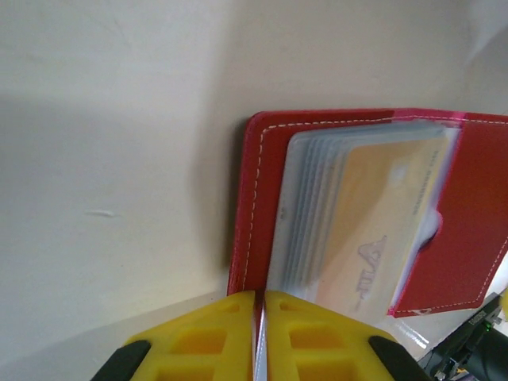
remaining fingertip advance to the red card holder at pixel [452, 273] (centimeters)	6.0
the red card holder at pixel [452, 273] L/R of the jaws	right
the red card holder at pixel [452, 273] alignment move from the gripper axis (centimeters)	right 10.3, then down 3.8
